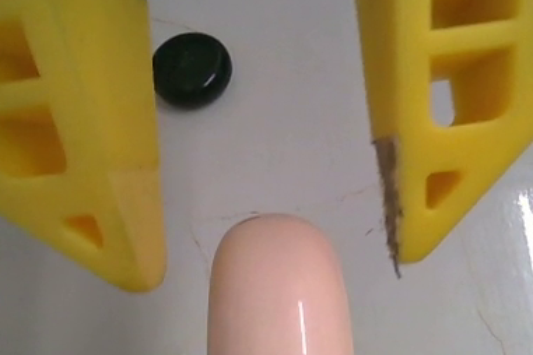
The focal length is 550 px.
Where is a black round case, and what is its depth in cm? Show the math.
Position in the image: (192, 70)
Endpoints: (192, 32), (192, 108)
Span in pixels = 108 - 32 = 76 px
True span ≈ 4.7 cm
Depth = focal length · true span / span in pixels = 550 · 4.7 / 76 = 34.0 cm
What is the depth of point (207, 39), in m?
0.328
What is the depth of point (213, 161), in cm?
31.3
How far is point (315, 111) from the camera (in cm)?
32.0
